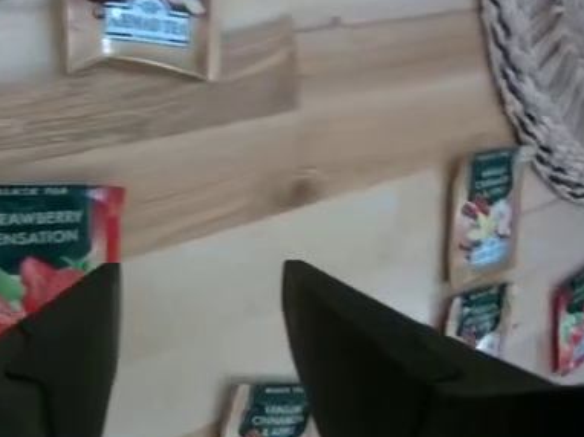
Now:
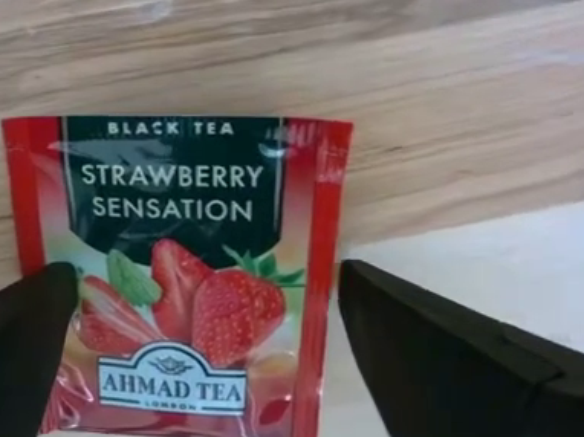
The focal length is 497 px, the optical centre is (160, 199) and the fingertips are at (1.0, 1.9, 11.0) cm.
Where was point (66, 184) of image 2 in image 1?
out of view
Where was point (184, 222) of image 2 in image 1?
[39, 245]
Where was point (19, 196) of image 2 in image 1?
out of view
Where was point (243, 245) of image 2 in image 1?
[73, 254]
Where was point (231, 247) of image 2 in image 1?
[66, 256]
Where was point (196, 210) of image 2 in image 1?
[47, 237]
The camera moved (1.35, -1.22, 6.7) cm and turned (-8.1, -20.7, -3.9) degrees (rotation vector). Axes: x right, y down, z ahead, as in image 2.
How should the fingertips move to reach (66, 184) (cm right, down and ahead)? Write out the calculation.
Match in image 1: out of view, so can't triangulate
Depth ≈ 9.0 cm
Right of the camera = (x - centre x) × depth / focal length = (66 - 160) × 9.0 / 497 = -1.7 cm
Down from the camera = (y - centre y) × depth / focal length = (184 - 199) × 9.0 / 497 = -0.3 cm
Offset = (right, down, depth) - fingertips = (-1.7, -0.3, 9.0) - (1.0, 1.9, 11.0) = (-2.7, -2.2, -2.0) cm
If I closed now, would that point be between the fingertips? no
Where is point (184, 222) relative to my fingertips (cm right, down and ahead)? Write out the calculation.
Match in image 1: (39, 245)
Lens distortion: small
Corrected for the turn = (39, 245) rotated by (8.1, 20.7, 3.9) degrees = (221, 172)
Shift in y = 172 - 222 = -50 px
Pixels from centre = 172 - 199 = -27 px
Depth = (focal length × move down - pixels from centre × move ahead) / shift = (497 × (-1.22) - (-27) × 6.7) / (-50) = (-606.34 - (-180.9)) / (-50) = -425.44 / (-50) = 8.5 cm
Right of the camera = (x - centre x) × depth / focal length = (184 - 160) × 8.5 / 497 = 0.4 cm
Down from the camera = (y - centre y) × depth / focal length = (222 - 199) × 8.5 / 497 = 0.4 cm
Offset = (right, down, depth) - fingertips = (0.4, 0.4, 8.5) - (1.0, 1.9, 11.0) = (-0.6, -1.5, -2.5) cm
If I closed now, would that point be between the fingertips? no
